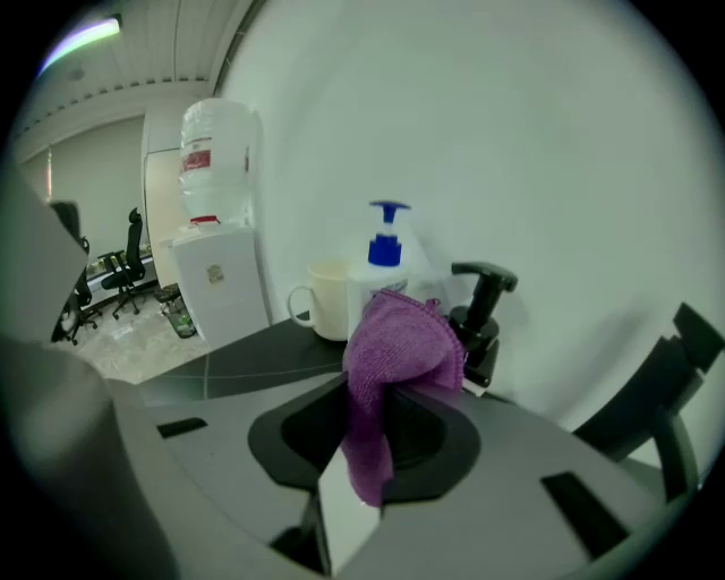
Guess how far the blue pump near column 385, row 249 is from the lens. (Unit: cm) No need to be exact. It's about 14 cm away.
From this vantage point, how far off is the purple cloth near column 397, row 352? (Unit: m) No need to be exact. I'd estimate 0.09 m.
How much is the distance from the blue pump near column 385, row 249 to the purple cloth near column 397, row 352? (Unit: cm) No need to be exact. Looks like 9 cm.
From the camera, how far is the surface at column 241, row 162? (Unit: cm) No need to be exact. Its depth is about 47 cm.
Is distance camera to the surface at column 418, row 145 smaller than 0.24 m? Yes
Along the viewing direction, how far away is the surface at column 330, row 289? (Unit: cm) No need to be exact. I'd say 18 cm.
